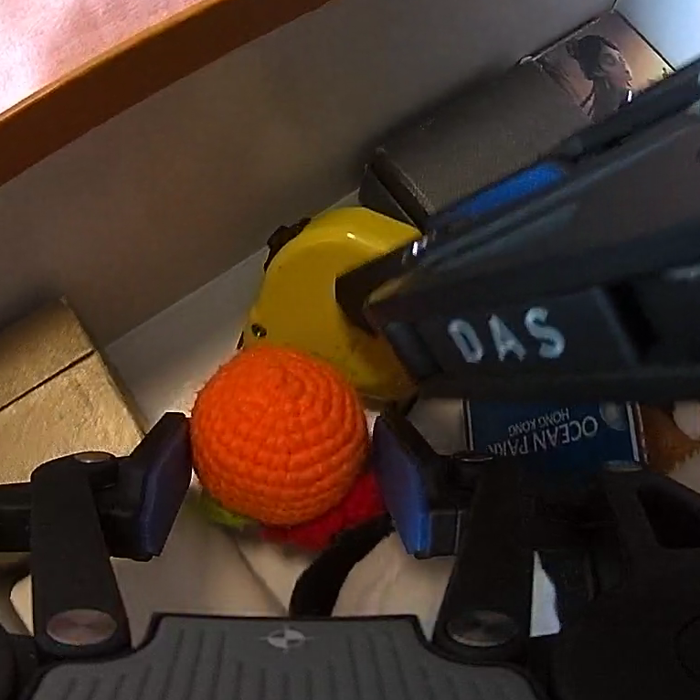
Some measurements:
hey, in this photo is the orange crocheted ball on the left or right side of the blue Ocean Park card? left
Please say whether the orange crocheted ball is narrow enough for gripper fingers that open to 8.6 cm. Reply YES or NO. YES
